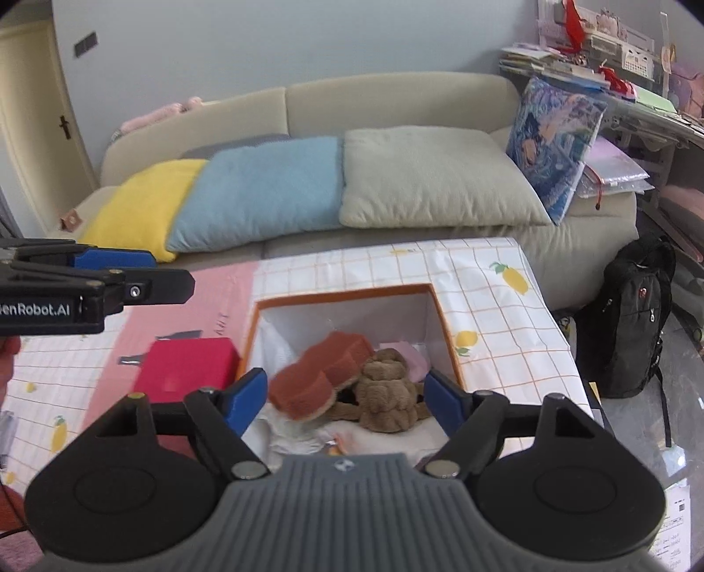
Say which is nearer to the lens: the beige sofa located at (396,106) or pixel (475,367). It's pixel (475,367).
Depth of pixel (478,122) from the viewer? The camera is 112.1 cm from pixel (478,122).
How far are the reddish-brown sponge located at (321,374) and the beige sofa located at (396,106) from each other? It's about 114.3 cm.
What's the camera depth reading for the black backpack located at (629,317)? About 58.0 cm from the camera.
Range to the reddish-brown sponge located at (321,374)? Roughly 32.0 cm.
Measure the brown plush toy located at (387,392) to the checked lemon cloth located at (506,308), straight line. I'd say 29.5 cm.
